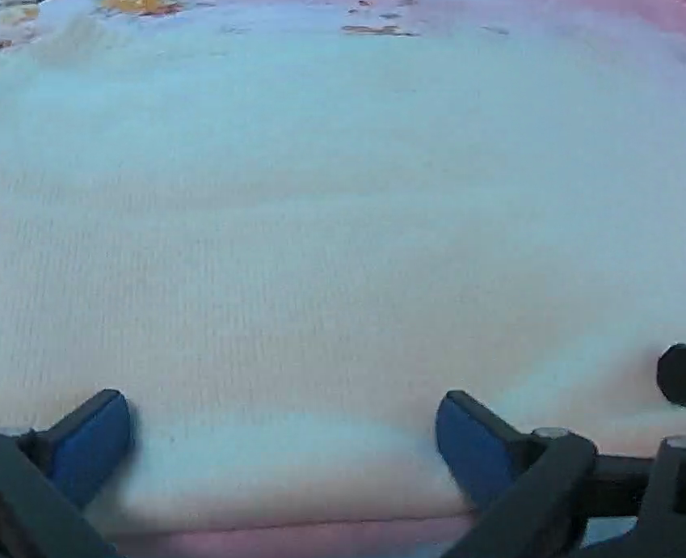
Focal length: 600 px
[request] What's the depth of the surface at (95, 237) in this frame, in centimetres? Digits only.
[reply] 18.2
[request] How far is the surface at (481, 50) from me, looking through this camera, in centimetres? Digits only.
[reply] 35.5
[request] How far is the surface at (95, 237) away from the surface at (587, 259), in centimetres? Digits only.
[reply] 16.5
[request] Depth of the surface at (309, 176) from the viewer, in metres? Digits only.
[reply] 0.220
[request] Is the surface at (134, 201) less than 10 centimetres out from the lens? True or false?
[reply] False
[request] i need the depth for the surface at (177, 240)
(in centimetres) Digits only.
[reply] 18.6
